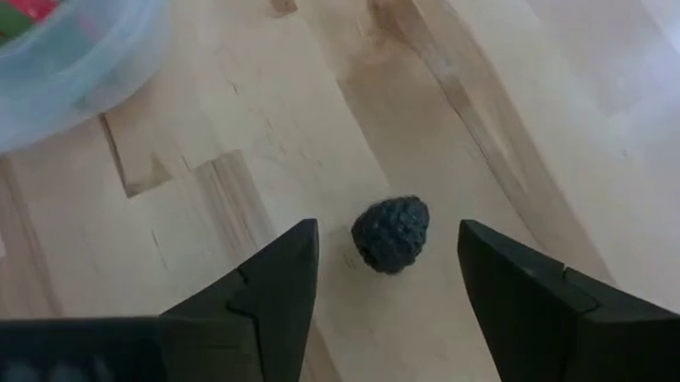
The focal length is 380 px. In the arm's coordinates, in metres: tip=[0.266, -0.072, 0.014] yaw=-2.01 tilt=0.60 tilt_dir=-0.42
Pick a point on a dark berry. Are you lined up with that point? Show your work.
Dark berry: at (390, 234)
Where the gripper would land, going straight down: (395, 239)
Gap right in the picture ≈ -0.002 m
Gap up in the picture ≈ 0.001 m
Picture right, in the arm's axes = (cos(yaw), sin(yaw)) = (cos(-2.01), sin(-2.01)) = (-0.425, -0.905)
Picture up, in the arm's axes = (-sin(yaw), cos(yaw)) = (0.905, -0.425)
Move = gap right × picture right + gap up × picture up = -0.002 × (-0.425, -0.905) + 0.001 × (0.905, -0.425) = (0.002, 0.001) m
Goal = tip + move = (0.266, -0.072) + (0.002, 0.001) = (0.268, -0.071) m
Distance to move = √(0.002² + 0.001²) = 0.002 m
Lined up (within 0.02 m)? 0.002 < 0.02, so yes
